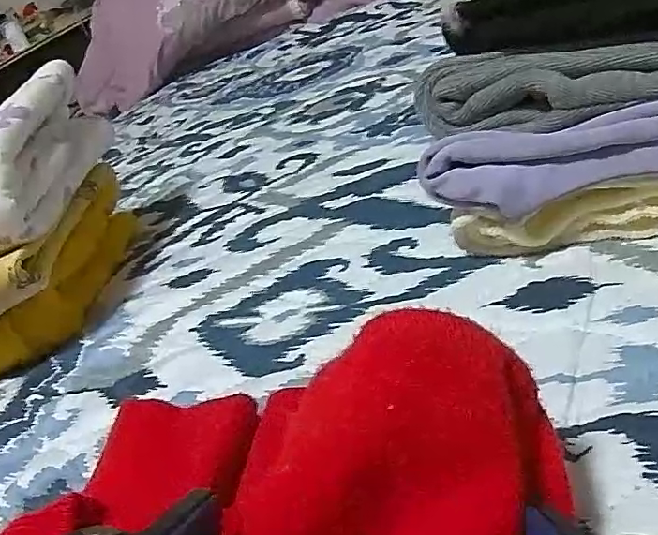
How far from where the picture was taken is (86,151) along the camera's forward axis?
45.7 centimetres

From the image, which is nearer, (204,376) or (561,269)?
(561,269)

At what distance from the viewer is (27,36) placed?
5.423 ft

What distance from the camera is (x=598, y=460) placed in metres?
0.192

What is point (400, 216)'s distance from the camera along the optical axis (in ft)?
1.225

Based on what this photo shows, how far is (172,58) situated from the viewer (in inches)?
46.32

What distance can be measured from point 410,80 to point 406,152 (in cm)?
19.4

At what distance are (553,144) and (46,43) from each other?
1.700 m

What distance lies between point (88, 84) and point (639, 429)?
1.361 metres

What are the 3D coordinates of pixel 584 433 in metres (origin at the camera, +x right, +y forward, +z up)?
(0.080, 0.204, -0.051)

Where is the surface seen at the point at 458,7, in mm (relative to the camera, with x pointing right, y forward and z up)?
(57, 299, 120)

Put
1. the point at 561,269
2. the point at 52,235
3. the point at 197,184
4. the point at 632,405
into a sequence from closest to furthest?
the point at 632,405 < the point at 561,269 < the point at 52,235 < the point at 197,184

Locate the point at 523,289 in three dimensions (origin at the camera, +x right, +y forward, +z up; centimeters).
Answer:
(8.0, 28.0, -0.8)

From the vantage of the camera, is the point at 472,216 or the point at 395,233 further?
the point at 395,233

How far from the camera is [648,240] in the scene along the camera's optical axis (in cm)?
27.7

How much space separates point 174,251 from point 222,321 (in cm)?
12.9

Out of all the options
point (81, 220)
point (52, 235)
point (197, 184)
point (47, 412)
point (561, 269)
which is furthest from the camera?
point (197, 184)

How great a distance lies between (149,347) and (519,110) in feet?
0.725

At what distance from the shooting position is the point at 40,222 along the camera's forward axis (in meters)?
0.384

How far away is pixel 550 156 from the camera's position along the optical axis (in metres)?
0.276

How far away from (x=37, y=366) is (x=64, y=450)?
109 millimetres

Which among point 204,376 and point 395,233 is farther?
point 395,233

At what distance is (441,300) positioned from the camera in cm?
29.7
